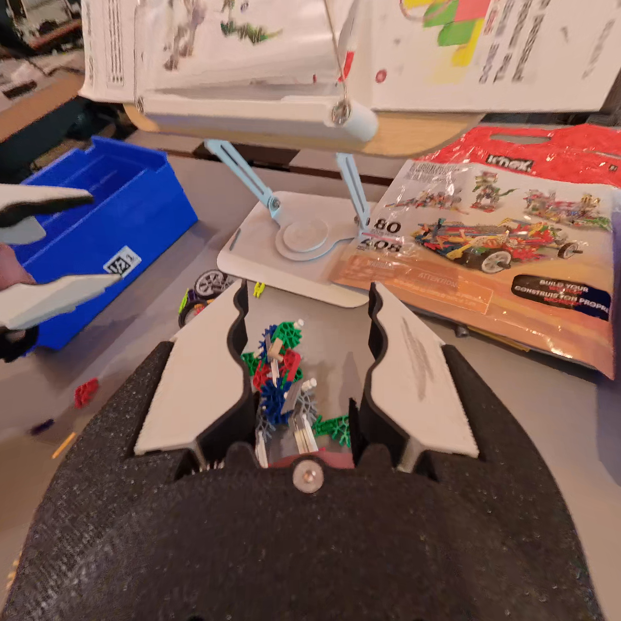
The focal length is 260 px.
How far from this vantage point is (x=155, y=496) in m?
0.05

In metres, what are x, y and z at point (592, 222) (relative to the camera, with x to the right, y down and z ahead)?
(0.289, -0.090, 0.267)

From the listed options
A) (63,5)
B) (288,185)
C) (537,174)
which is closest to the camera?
(537,174)

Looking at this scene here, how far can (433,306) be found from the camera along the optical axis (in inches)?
9.69

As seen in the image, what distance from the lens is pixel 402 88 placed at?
0.15 meters

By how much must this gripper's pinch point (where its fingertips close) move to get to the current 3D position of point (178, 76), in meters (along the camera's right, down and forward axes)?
(-0.104, -0.168, 0.052)

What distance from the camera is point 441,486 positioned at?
51 millimetres

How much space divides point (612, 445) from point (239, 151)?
2.090 feet

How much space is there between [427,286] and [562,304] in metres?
0.11

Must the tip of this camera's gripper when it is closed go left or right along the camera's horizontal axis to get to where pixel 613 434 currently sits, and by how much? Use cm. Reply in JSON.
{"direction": "right", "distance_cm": 21.8}

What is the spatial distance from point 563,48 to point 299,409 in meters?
0.23

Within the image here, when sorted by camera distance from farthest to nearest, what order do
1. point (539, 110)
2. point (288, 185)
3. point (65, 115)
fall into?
point (65, 115)
point (288, 185)
point (539, 110)

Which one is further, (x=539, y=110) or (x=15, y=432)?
(x=15, y=432)

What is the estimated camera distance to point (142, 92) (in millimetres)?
225

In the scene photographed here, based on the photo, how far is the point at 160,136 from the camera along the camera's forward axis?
63.5cm

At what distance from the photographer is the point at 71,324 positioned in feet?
1.10

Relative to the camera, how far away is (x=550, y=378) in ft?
0.70

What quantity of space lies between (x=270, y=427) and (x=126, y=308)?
0.27 m

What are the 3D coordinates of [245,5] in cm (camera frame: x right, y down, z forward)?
(-4.4, -20.5, 17.5)

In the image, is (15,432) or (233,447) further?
(15,432)

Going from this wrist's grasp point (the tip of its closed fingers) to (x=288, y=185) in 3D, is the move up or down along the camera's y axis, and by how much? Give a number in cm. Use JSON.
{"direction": "up", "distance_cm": 19.1}

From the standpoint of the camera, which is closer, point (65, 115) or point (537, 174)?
point (537, 174)

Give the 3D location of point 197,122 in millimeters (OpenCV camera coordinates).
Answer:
(-90, -149, 207)

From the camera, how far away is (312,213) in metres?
0.37

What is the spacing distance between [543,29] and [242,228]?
13.43 inches

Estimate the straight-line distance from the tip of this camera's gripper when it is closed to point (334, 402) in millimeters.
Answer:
133

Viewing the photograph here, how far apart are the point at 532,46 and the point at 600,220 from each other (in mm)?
248
